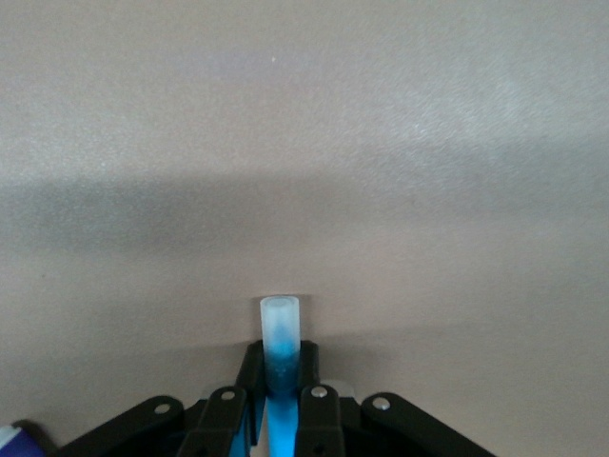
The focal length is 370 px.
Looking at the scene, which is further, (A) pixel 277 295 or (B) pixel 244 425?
(A) pixel 277 295

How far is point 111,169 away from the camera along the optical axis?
5.72 inches

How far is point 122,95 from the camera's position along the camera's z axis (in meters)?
0.141

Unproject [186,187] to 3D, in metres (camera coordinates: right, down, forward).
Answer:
(-0.048, -0.017, 0.147)

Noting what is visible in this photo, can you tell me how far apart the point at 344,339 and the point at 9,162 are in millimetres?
154

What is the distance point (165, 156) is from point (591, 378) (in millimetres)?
208

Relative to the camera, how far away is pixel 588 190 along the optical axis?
150mm

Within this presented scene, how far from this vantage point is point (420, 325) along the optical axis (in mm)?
159

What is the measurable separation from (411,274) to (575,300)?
0.073 meters

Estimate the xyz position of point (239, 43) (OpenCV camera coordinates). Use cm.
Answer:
(-2.6, -7.1, 13.9)

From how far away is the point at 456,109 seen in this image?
0.473 feet

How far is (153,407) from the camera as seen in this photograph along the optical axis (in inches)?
4.25

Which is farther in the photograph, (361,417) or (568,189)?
(568,189)

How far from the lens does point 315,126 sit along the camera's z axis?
5.68 inches

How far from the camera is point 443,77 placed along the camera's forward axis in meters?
0.142

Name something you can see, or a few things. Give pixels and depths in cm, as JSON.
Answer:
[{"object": "blue marker", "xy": [281, 357], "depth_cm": 14.2}]

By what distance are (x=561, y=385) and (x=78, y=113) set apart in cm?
23.5

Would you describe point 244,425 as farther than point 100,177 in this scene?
No
